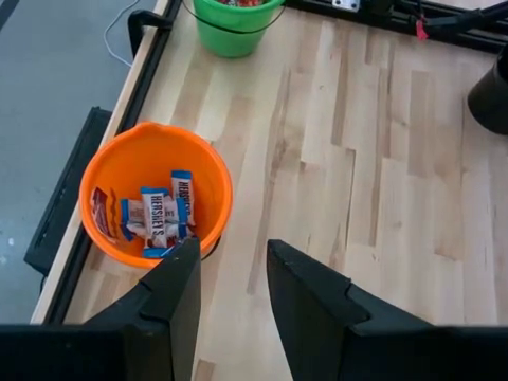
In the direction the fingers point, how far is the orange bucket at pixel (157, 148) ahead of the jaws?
33.6 cm

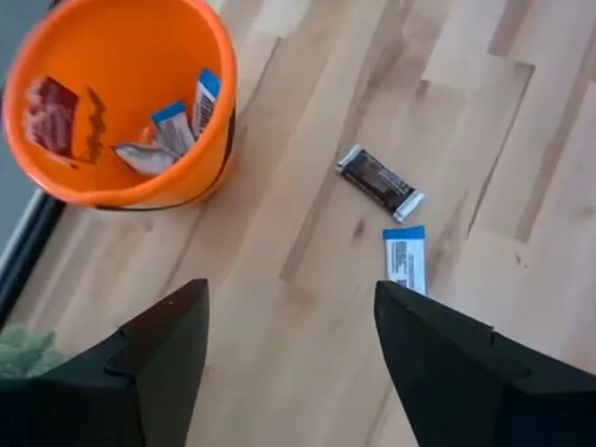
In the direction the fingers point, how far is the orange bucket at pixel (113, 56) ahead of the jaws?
26.9 cm

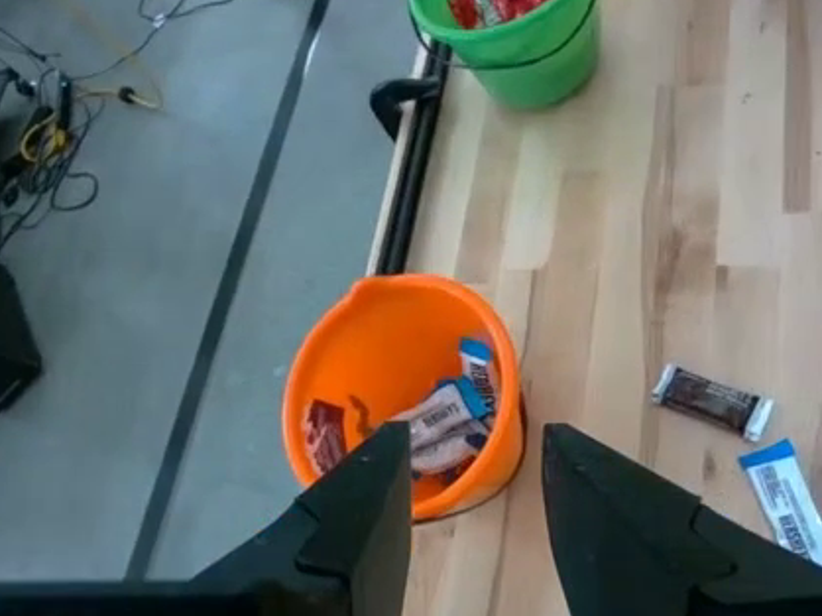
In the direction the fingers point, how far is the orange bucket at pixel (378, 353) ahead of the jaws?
36.8 cm

